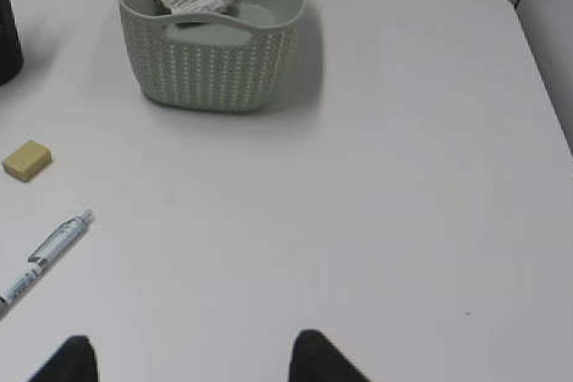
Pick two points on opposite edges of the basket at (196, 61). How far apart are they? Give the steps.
Actual size ≈ 13.1 cm
Edge pixels: (127, 48), (293, 48)
Size in the image = 293 - 127 = 166 px
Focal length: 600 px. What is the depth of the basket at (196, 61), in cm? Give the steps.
Depth = focal length · actual size / size in the image = 600 · 13.1 / 166 = 47.3 cm
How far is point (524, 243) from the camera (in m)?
0.439
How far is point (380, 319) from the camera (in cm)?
39.5
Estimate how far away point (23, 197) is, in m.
0.450
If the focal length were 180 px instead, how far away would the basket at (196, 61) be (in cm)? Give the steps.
Depth = focal length · actual size / size in the image = 180 · 13.1 / 166 = 14.2 cm
